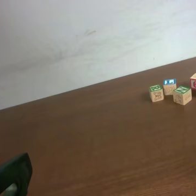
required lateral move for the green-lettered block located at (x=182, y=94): right
